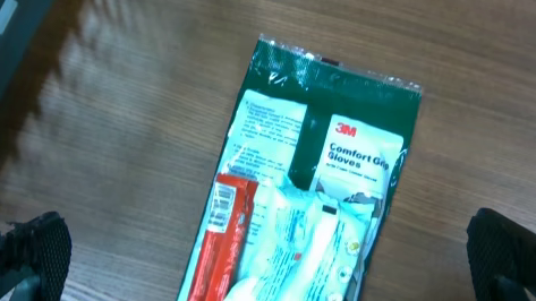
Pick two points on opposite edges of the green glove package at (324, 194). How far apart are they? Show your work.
Actual span ≈ 13.7 cm
Edge pixels: (219, 162), (387, 214)
Span in the image = √((387 - 219)² + (214 - 162)²) = 176 px
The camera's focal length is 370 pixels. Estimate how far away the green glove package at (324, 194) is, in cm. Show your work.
Distance from the camera = focal length · actual span / span in the image = 370 · 13.7 / 176 = 28.8 cm
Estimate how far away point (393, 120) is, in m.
0.301
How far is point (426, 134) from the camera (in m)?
0.301
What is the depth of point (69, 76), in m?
0.300
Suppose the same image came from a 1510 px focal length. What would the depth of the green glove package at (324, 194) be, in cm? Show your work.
Distance from the camera = focal length · actual span / span in the image = 1510 · 13.7 / 176 = 117.5 cm
